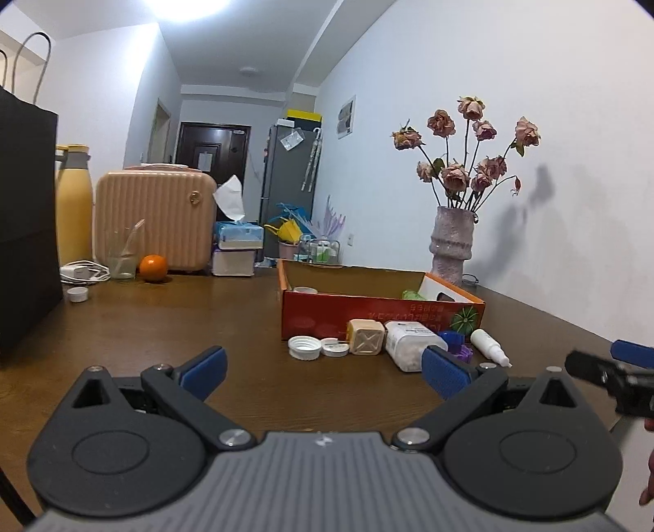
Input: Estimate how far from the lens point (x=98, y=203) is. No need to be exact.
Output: 54 centimeters
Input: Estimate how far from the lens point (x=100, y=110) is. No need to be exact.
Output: 198 centimeters
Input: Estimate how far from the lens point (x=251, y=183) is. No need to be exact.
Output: 468 centimeters
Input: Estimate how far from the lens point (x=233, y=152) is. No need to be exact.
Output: 450 centimeters
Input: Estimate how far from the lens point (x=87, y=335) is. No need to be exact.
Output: 31 centimeters
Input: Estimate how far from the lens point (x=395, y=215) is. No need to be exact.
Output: 162 centimeters
